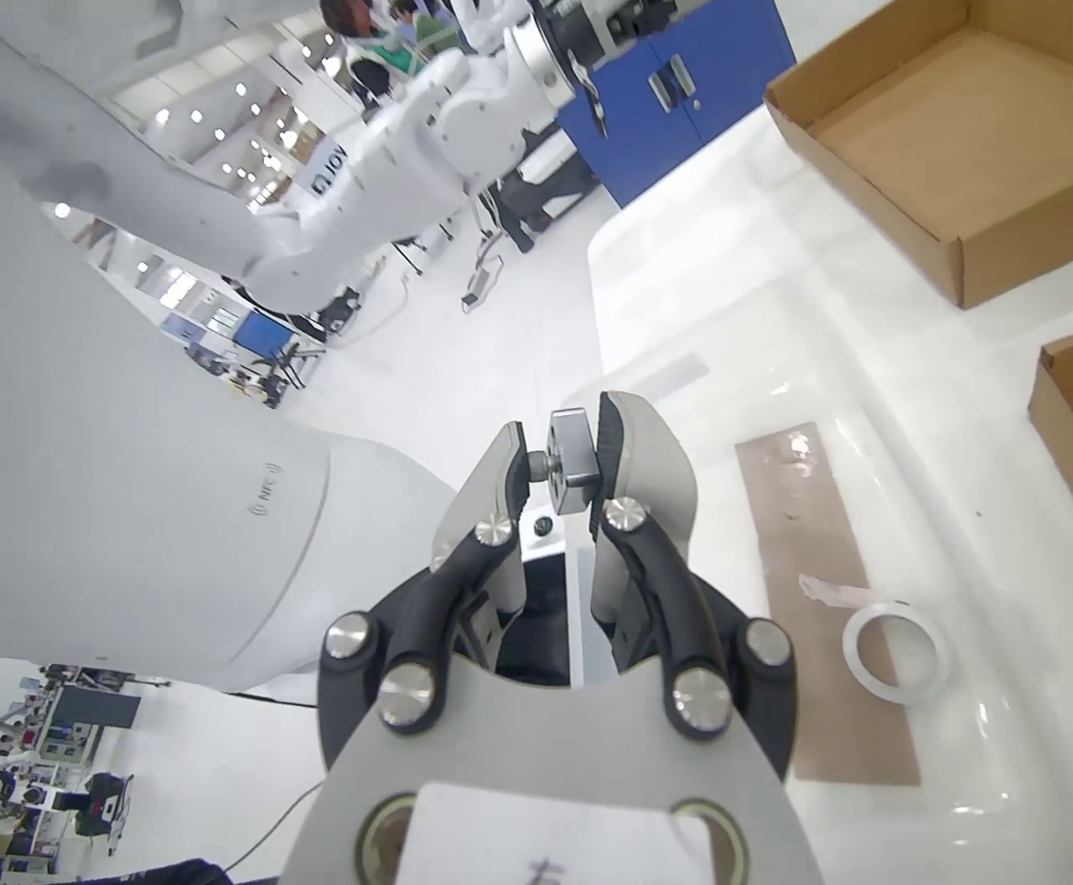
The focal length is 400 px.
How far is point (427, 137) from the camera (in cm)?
37.1
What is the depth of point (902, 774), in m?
0.19
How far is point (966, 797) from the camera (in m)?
0.17
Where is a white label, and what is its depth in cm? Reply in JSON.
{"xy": [467, 837], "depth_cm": 4.3}
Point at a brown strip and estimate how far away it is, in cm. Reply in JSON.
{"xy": [851, 736], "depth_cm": 20.6}
